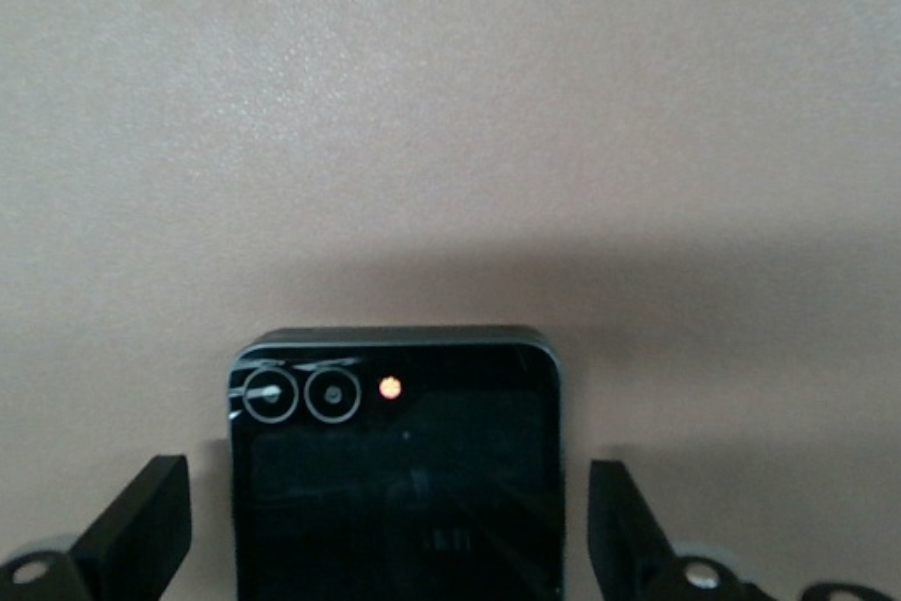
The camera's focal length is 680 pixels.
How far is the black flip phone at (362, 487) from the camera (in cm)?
14.0
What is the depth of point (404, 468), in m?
0.140
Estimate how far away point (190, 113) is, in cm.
15.6
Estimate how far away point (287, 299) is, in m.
0.158
